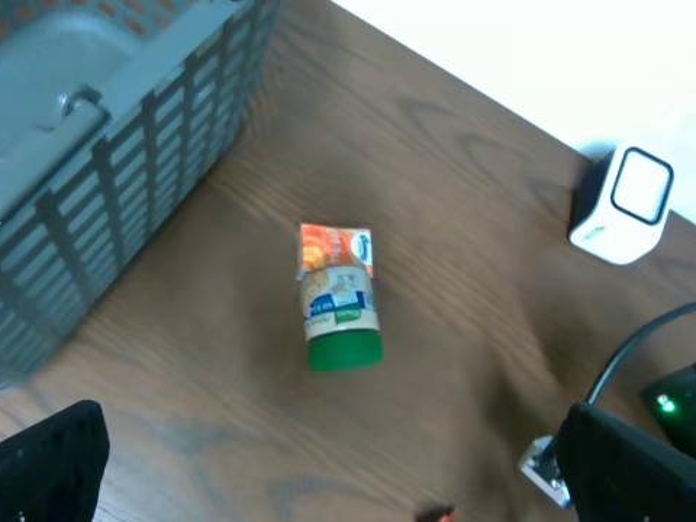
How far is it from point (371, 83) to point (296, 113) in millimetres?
121

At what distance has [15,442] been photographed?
73mm

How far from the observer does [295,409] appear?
426 mm

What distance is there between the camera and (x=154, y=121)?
0.255m

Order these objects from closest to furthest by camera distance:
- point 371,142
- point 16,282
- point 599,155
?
1. point 16,282
2. point 371,142
3. point 599,155

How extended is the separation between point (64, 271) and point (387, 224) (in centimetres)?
34.2

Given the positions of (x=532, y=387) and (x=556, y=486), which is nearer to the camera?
(x=556, y=486)

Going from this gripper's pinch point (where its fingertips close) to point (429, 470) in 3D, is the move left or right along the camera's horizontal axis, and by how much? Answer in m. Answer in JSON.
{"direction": "right", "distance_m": 0.081}

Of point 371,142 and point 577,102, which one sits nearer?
point 371,142

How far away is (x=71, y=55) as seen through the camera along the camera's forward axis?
46.4 centimetres

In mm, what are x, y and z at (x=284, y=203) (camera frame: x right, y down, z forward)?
(-68, -61, 504)

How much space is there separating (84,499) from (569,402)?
20.72 inches

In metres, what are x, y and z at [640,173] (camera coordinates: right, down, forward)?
(0.348, -0.105, 0.572)

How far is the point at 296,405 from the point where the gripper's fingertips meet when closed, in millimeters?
350

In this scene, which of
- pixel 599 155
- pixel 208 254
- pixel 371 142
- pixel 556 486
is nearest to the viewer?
pixel 556 486

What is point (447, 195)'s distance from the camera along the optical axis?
57.6cm

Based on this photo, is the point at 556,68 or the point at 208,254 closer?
the point at 208,254

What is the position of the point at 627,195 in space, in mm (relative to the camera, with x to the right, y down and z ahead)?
(329, -78, 566)

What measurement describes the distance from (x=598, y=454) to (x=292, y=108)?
530mm

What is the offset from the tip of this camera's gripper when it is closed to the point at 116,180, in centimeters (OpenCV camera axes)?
(-12.4, -7.8, 16.1)

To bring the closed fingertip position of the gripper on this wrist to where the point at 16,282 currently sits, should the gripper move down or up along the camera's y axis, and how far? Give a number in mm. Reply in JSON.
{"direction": "up", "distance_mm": 23}

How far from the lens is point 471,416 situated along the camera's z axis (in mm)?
476

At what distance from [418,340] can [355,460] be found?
135 mm

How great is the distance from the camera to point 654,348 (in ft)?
1.904

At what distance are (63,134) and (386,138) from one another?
0.455 m

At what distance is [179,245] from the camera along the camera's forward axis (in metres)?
0.451

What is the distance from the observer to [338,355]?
1.318 feet
